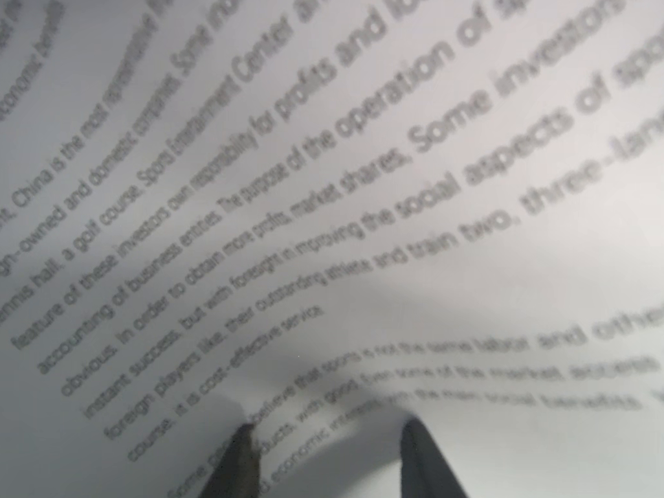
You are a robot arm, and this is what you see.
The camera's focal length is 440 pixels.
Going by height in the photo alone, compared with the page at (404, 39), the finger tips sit lower.
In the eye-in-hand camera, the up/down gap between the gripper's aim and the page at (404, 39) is 80 mm up.
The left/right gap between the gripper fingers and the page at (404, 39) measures 10 mm to the right.
